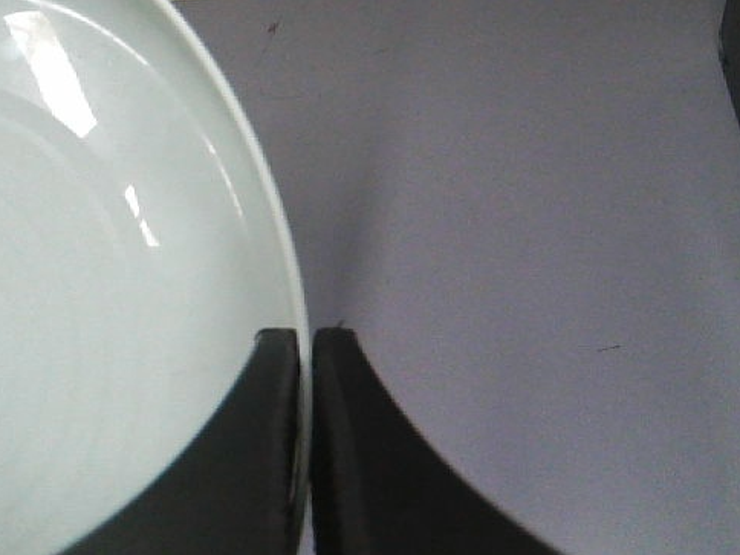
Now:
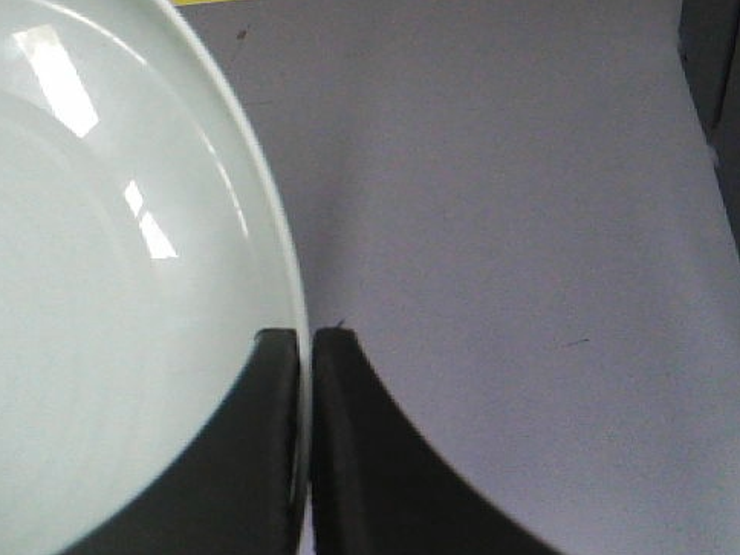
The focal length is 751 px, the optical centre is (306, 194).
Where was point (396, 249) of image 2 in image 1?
[422, 248]
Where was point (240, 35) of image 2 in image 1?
[271, 29]
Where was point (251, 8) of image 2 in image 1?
[283, 1]
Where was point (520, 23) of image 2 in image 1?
[556, 22]
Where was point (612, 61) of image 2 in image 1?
[650, 63]
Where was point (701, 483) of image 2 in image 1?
[730, 498]
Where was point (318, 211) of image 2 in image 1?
[344, 207]
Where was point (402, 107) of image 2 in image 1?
[432, 104]
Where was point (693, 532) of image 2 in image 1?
[720, 548]
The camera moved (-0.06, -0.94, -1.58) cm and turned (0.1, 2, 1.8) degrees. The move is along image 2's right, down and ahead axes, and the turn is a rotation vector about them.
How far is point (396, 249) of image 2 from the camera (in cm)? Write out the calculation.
Match in image 1: (422, 248)
Lens distortion: small
Corrected for the turn = (422, 248) rotated by (-0.1, -2, -1.8) degrees = (397, 246)
Disparity in y = 246 − 249 = -3 px, too small to triangulate
Depth ≈ 155.1 cm
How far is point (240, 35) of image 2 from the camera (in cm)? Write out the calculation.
Match in image 1: (271, 29)
Lens distortion: small
Corrected for the turn = (271, 29) rotated by (-0.1, -2, -1.8) degrees = (240, 32)
Disparity in y = 32 − 35 = -3 px, too small to triangulate
Depth ≈ 232.6 cm
